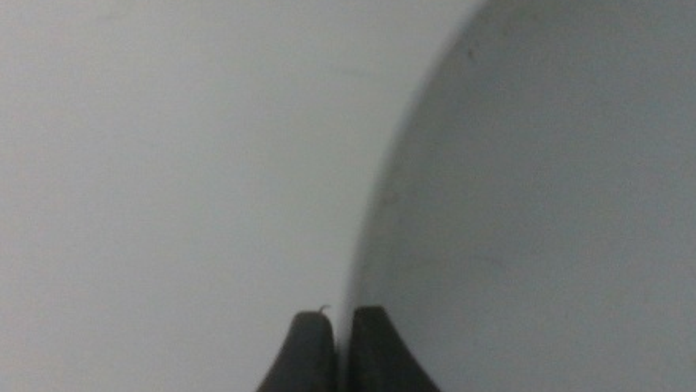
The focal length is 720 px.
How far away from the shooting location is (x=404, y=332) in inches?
5.85

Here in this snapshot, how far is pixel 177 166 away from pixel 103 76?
3.2cm

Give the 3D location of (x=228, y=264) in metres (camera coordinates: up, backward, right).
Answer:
(-0.020, -0.208, -0.035)

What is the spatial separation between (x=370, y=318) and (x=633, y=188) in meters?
0.085

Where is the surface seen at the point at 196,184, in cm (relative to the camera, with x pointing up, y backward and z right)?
(0.3, -20.6, -4.4)

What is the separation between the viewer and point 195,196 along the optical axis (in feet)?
0.674

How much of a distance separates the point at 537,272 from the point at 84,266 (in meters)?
0.120

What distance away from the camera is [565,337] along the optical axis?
163 millimetres

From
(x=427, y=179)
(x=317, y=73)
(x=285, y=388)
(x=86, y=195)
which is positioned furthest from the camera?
(x=317, y=73)

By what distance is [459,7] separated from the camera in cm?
23.2

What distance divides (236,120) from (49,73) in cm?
5.3

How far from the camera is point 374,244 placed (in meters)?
0.154

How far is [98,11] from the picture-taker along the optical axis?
0.651 feet

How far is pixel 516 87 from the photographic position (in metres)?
0.157

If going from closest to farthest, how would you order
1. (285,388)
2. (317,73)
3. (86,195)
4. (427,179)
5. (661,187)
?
(285,388)
(427,179)
(661,187)
(86,195)
(317,73)

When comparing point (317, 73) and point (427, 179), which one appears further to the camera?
point (317, 73)

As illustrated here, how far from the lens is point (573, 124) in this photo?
0.162 meters

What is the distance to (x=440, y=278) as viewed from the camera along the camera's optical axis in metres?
0.152

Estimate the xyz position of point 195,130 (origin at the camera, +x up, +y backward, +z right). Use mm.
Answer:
(19, -206, -44)

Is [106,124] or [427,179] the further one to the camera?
[106,124]

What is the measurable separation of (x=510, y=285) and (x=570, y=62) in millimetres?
51

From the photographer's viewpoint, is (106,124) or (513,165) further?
(106,124)
